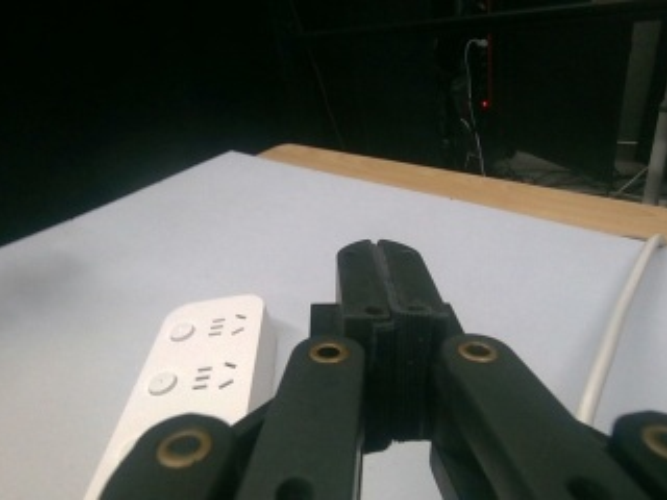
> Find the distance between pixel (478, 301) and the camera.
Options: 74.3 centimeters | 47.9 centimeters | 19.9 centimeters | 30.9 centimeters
30.9 centimeters
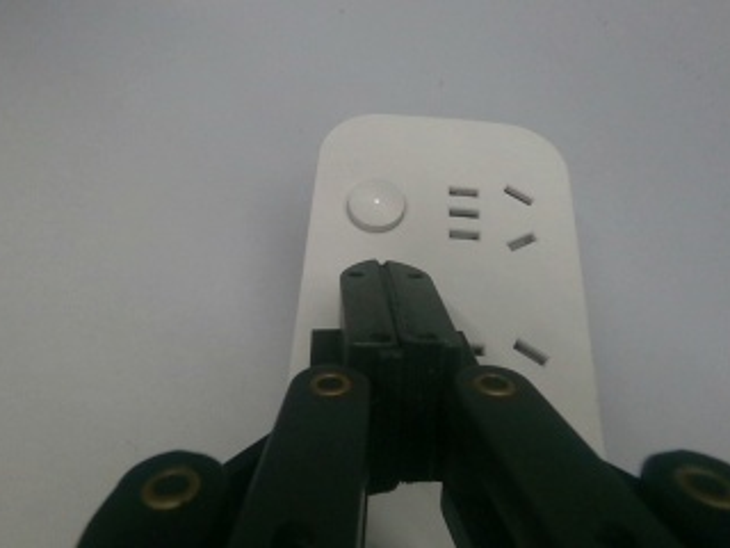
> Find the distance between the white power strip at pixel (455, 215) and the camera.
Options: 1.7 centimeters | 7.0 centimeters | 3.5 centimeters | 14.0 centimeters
14.0 centimeters
